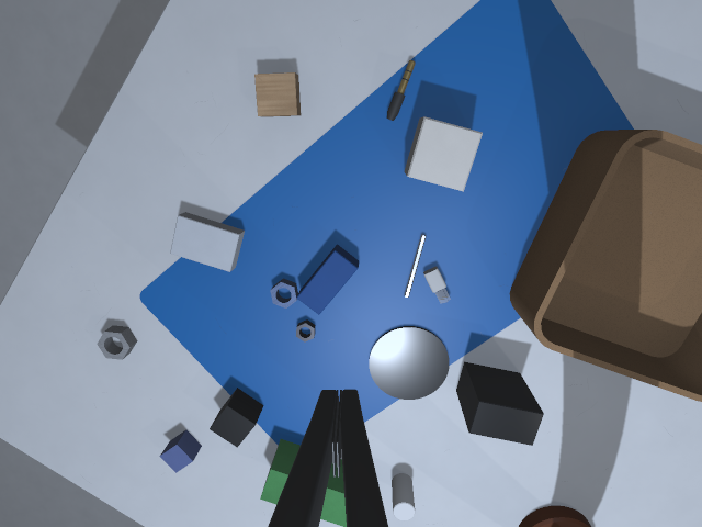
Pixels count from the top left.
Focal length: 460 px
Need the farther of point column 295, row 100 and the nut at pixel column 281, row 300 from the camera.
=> nut at pixel column 281, row 300
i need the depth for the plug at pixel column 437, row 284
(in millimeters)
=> 472
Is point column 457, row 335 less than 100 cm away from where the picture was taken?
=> yep
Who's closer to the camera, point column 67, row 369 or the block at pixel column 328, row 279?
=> block at pixel column 328, row 279
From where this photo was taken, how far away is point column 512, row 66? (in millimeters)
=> 424
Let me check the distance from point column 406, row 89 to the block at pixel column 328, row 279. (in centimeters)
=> 19.5
